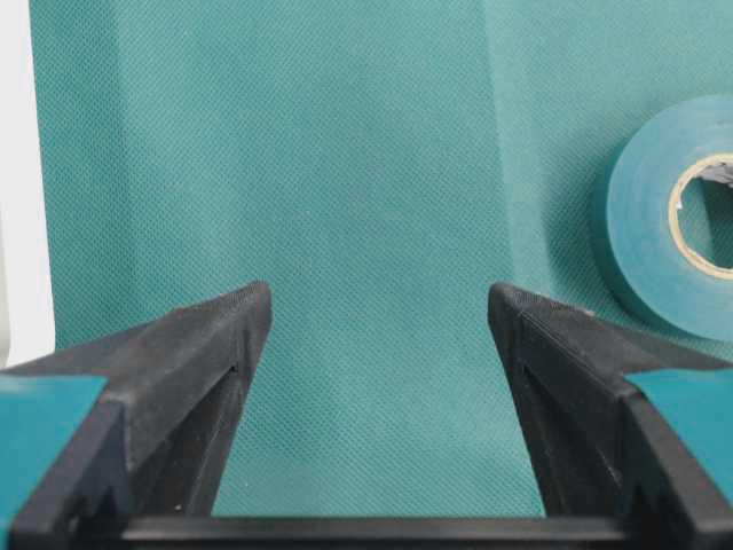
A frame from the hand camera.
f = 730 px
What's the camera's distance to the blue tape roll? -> 20.8 centimeters.
